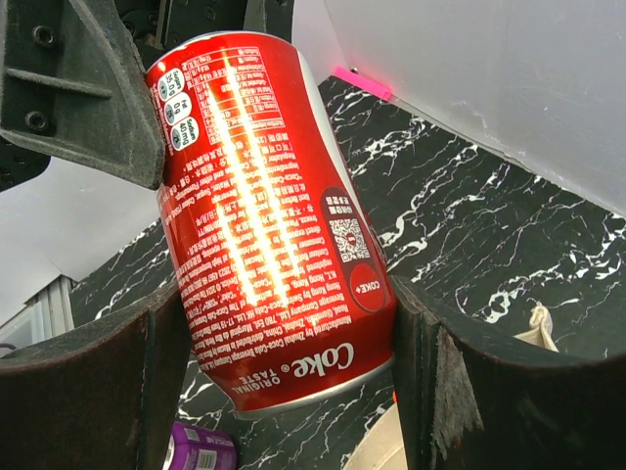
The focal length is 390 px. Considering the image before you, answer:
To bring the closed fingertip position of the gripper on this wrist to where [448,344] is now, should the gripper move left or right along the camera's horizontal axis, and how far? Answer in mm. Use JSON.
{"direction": "right", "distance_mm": 38}

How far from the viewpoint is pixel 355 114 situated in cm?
72.0

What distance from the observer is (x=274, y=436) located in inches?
18.09

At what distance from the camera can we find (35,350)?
0.08m

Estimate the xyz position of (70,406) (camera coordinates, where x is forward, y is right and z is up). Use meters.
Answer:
(0.065, -0.042, -0.029)

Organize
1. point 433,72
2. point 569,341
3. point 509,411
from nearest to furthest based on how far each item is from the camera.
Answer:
point 509,411 → point 569,341 → point 433,72

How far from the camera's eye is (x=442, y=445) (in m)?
0.09

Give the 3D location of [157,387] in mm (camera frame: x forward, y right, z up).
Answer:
(105, -43, -41)

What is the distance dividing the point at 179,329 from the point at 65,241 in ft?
2.49

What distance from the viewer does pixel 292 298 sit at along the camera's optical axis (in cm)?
10.1

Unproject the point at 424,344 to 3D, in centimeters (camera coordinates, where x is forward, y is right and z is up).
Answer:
(10.1, 2.9, -2.8)

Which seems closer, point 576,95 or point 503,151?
point 576,95

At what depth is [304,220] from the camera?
107mm

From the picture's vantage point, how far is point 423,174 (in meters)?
0.59

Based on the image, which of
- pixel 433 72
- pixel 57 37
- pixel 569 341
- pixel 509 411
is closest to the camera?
pixel 509 411

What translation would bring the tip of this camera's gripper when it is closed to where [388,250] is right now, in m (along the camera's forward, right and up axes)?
(0.388, 0.113, 0.001)

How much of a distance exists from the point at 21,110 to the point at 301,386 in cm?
13.1

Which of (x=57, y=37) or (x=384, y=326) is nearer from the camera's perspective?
(x=384, y=326)

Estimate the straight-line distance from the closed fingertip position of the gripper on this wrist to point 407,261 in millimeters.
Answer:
392

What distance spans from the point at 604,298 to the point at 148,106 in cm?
47.7

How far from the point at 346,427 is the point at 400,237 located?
0.838 feet

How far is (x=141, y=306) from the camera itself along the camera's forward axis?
4.13 inches

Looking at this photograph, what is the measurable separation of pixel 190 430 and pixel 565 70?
1.807ft

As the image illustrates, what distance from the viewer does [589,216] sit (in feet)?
1.50

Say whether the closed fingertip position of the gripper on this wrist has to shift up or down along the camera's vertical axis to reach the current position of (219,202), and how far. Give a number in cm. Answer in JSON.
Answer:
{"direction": "up", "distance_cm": 2.7}

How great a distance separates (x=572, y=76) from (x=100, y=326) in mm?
487

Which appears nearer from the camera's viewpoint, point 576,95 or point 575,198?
point 576,95
